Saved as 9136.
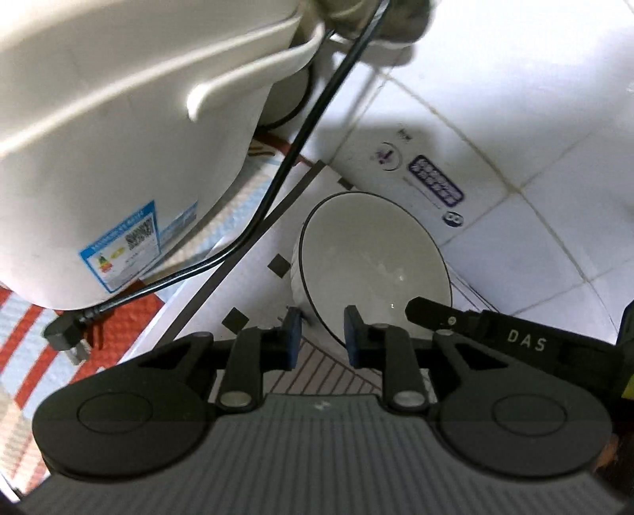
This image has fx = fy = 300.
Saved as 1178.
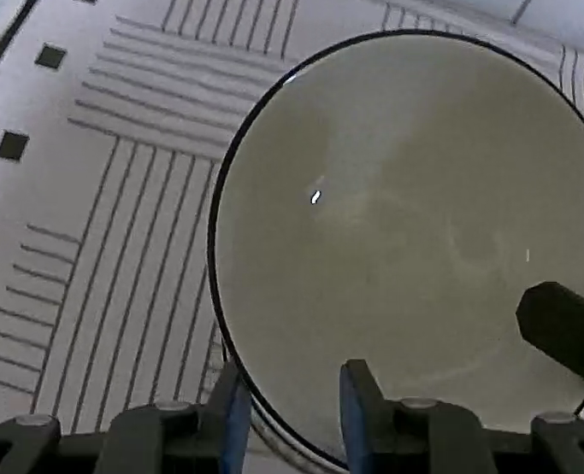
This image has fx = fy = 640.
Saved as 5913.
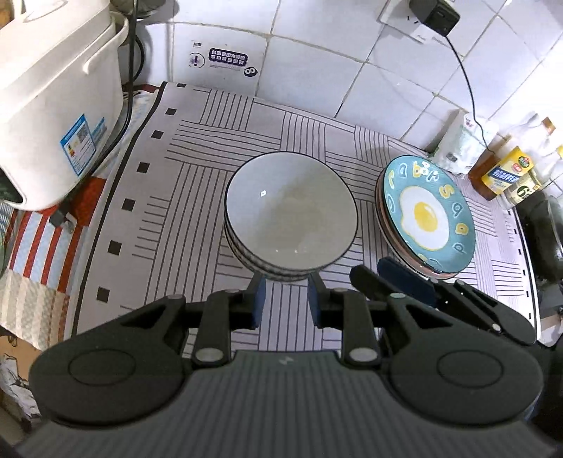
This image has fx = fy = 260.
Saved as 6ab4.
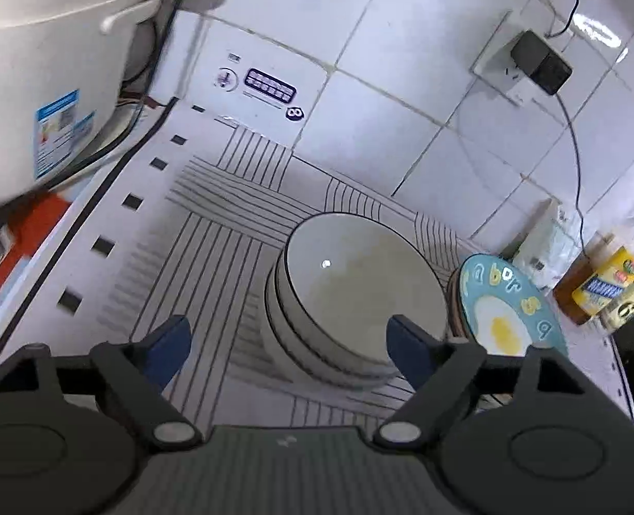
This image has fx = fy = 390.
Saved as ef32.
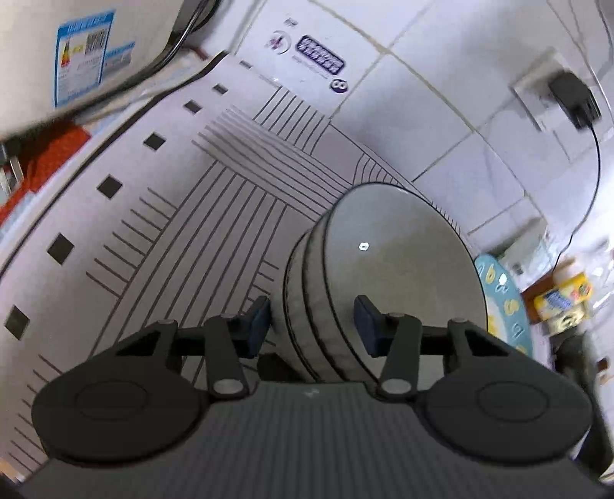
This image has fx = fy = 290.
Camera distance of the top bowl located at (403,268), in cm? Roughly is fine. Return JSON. {"value_cm": 19}
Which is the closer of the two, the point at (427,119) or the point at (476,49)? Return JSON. {"value": "point at (476,49)"}
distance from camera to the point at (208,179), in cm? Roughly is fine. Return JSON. {"value_cm": 21}
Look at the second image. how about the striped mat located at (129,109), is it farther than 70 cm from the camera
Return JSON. {"value": false}
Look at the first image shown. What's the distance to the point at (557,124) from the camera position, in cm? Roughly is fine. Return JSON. {"value_cm": 16}
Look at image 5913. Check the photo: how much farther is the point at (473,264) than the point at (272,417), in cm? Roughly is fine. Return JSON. {"value_cm": 34}
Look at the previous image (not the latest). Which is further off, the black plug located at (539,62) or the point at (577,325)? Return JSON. {"value": "point at (577,325)"}
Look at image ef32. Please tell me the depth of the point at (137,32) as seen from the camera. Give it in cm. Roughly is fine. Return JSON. {"value_cm": 15}
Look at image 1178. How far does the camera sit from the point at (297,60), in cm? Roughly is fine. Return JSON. {"value_cm": 36}
